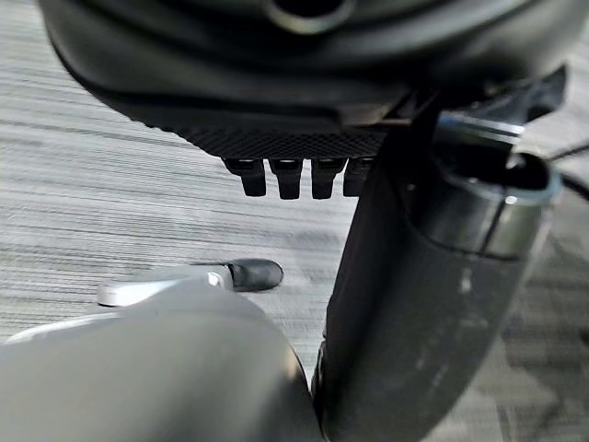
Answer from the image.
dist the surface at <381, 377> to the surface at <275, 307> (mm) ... 544
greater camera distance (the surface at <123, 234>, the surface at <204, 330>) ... surface at <123, 234>
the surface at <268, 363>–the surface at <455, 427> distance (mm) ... 722
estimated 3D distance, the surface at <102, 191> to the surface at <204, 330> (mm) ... 547
